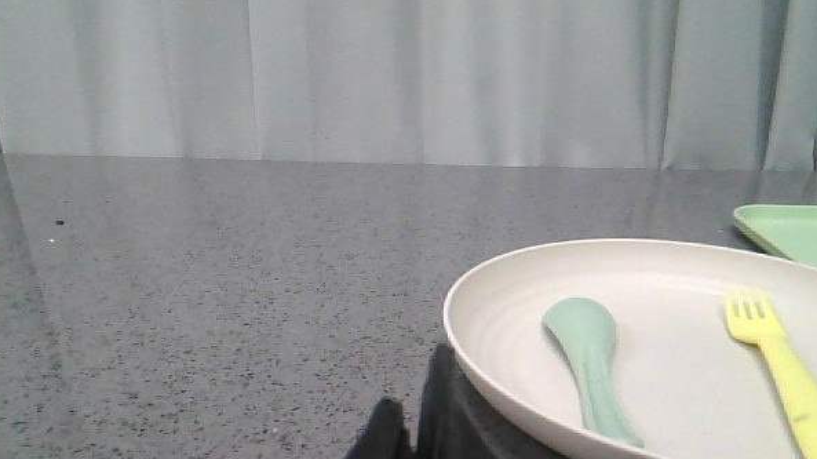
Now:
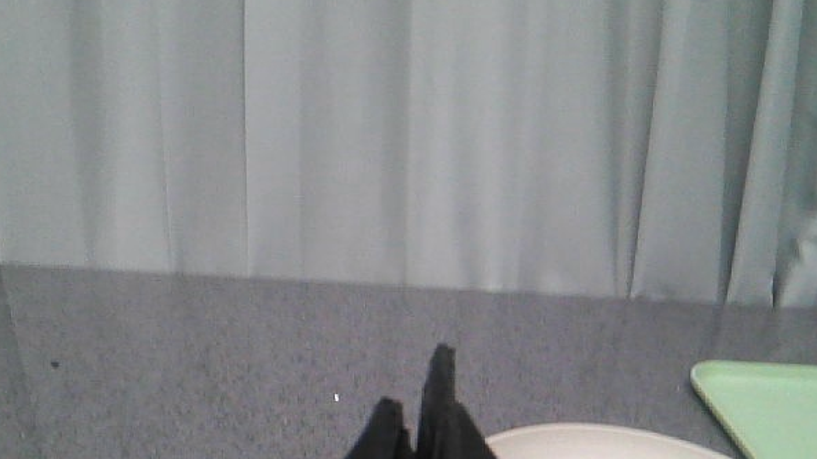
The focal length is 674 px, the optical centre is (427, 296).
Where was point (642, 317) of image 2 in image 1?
[676, 182]
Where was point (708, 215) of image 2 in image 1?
[746, 72]
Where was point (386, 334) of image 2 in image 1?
[405, 198]
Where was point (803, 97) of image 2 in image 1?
out of view
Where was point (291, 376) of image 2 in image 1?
[307, 229]
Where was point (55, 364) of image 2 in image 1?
[60, 222]
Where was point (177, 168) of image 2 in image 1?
[178, 41]
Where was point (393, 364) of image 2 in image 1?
[413, 219]
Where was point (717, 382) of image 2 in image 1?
[762, 221]
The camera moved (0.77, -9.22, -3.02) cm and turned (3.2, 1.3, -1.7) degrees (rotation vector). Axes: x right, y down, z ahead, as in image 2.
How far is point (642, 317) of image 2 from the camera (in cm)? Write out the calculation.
Same point in image 1: (676, 182)
Lens distortion: small
Corrected for the turn = (676, 182) rotated by (-3.2, -1.3, 1.7) degrees = (660, 228)
Parallax in y = 228 - 317 = -89 px
Pixels from centre = 228 - 296 = -68 px
Depth = (focal length * move down - pixels from centre * move ahead) / parallax = (674 * (-9.22) - (-68) * (-3.02)) / (-89) = (-6214.28 - 205.36) / (-89) = -6419.64 / (-89) = 72.1 cm
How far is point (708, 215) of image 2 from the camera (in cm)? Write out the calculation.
Same point in image 1: (746, 72)
Lens distortion: small
Corrected for the turn = (746, 72) rotated by (-3.2, -1.3, 1.7) degrees = (728, 124)
Parallax in y = 124 - 215 = -91 px
Pixels from centre = 124 - 296 = -172 px
Depth = (focal length * move down - pixels from centre * move ahead) / parallax = (674 * (-9.22) - (-172) * (-3.02)) / (-91) = (-6214.28 - 519.44) / (-91) = -6733.72 / (-91) = 74.0 cm
